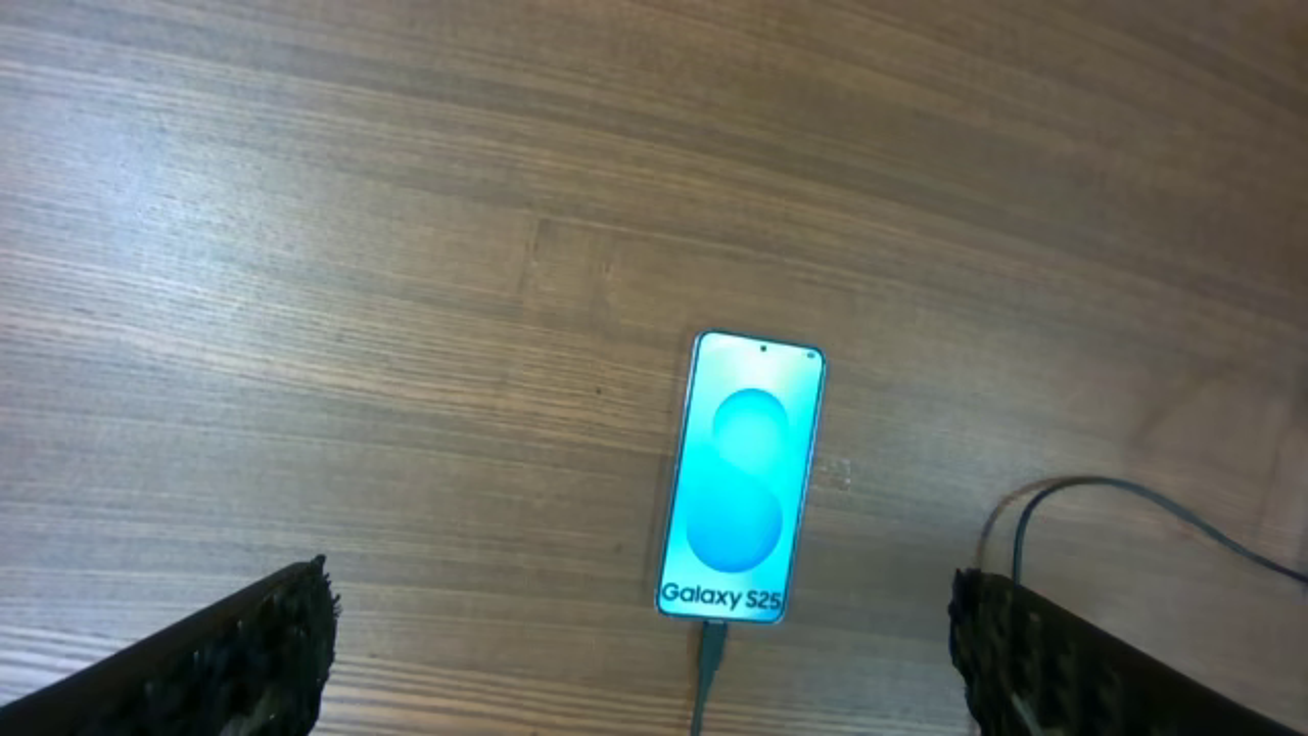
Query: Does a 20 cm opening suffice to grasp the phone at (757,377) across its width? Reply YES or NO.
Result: YES
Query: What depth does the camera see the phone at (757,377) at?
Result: About 0.339 m from the camera.
